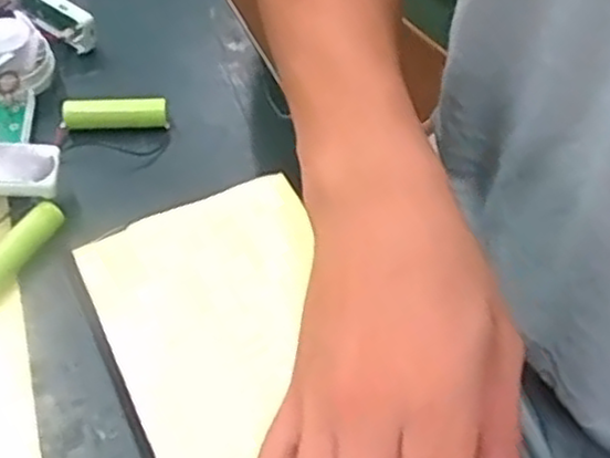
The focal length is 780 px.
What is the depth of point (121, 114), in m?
0.39
